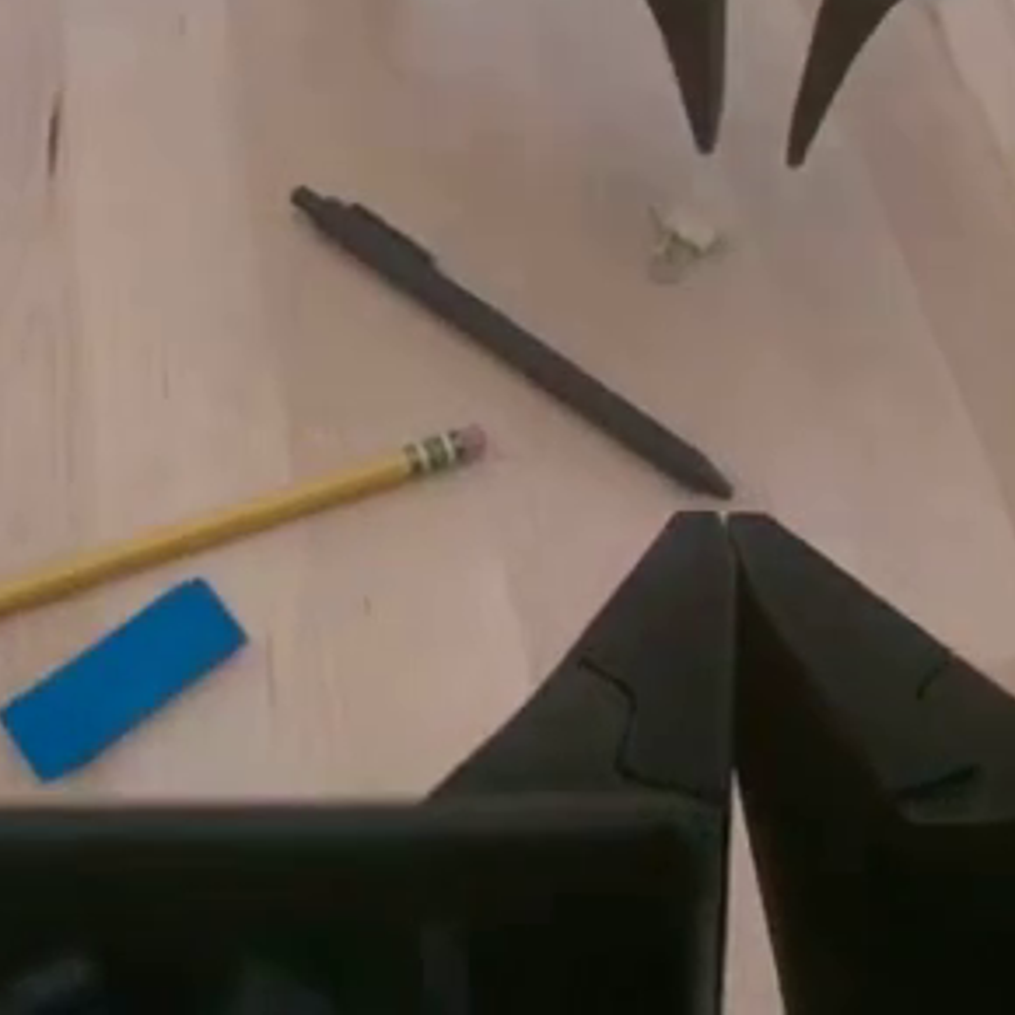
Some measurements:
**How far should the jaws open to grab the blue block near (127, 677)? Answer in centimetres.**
That'd be about 2.0 cm.

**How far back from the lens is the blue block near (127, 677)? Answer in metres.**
Maybe 0.251 m.

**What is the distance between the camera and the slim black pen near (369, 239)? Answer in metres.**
Depth: 0.314 m.

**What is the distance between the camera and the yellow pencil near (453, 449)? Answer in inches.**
11.5 in, roughly.

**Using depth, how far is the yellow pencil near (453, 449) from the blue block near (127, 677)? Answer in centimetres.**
About 9.1 cm.

